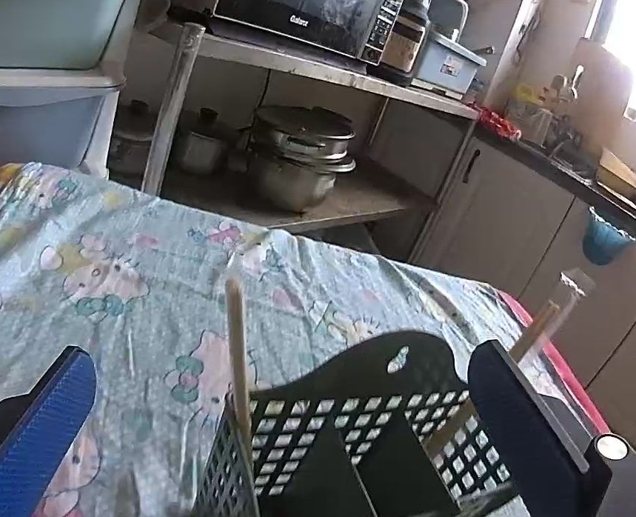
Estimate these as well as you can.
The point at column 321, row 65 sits 77.2cm from the camera.
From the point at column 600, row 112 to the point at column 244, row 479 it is 202.1cm.
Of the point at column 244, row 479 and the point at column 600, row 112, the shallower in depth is the point at column 244, row 479.
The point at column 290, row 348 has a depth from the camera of 43.0cm.
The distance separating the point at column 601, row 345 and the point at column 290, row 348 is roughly 135.0cm.
